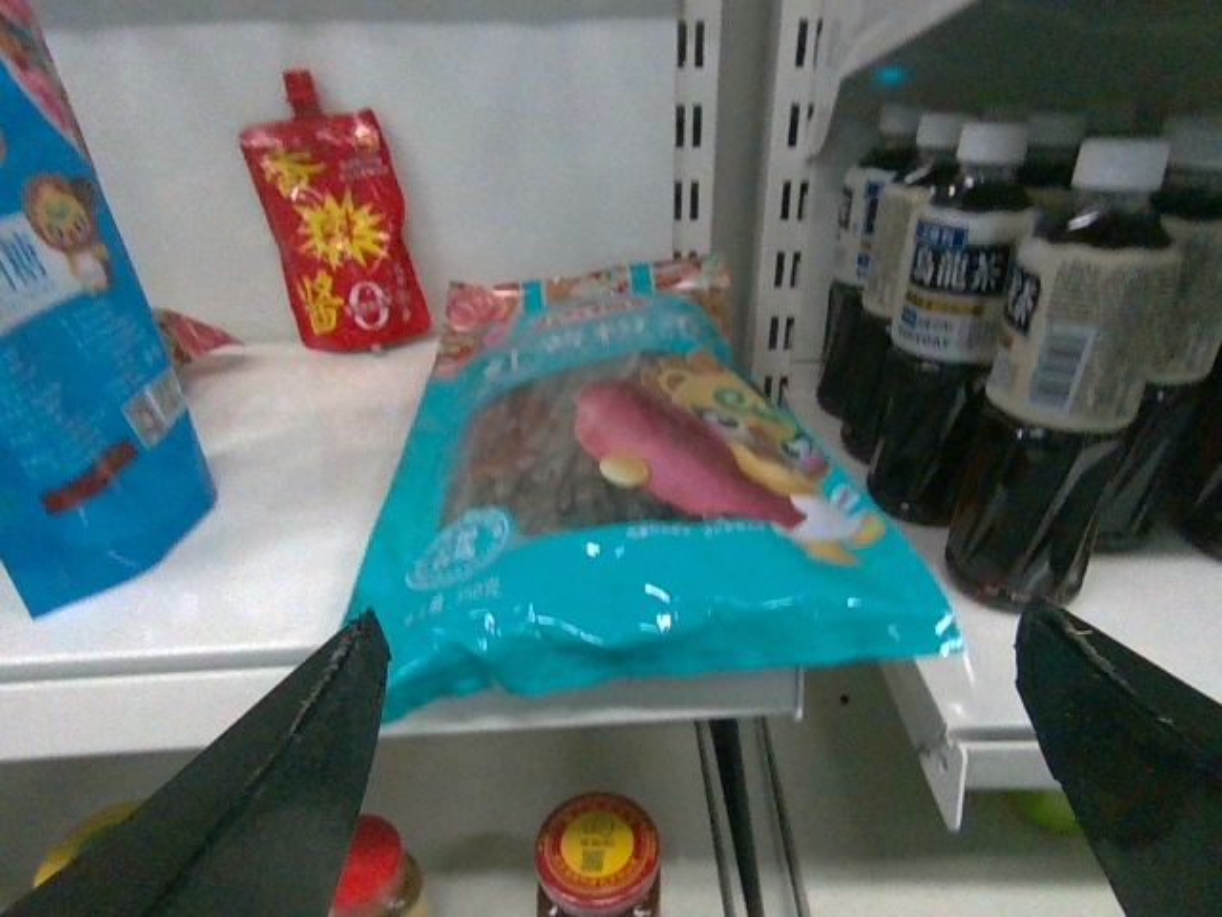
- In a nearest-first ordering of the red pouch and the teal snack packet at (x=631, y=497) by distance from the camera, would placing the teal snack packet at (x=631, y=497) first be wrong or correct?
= correct
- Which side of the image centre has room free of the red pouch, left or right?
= right
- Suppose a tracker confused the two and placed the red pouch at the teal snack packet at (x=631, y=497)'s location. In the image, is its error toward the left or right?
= right
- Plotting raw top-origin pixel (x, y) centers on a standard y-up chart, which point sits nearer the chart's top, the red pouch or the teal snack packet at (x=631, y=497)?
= the teal snack packet
